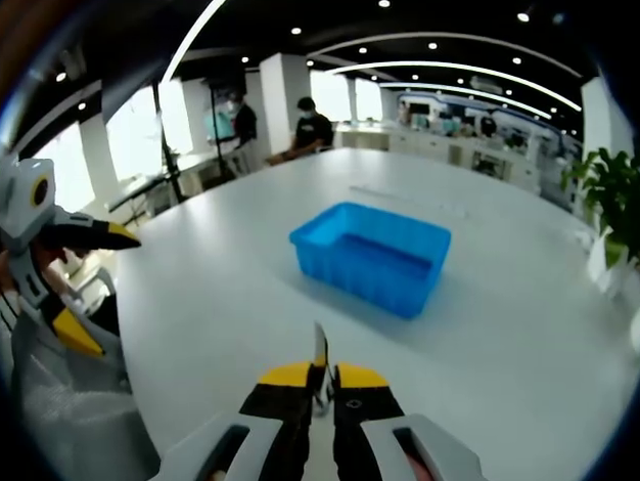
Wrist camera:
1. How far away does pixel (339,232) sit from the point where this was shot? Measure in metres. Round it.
About 0.33 metres.
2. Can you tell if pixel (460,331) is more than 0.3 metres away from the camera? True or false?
False.
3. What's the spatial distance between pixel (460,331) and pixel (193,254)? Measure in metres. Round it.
About 0.41 metres.
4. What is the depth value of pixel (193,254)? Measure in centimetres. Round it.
About 34 centimetres.
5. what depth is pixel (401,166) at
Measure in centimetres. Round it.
About 74 centimetres.
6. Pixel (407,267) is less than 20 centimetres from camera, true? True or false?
False.
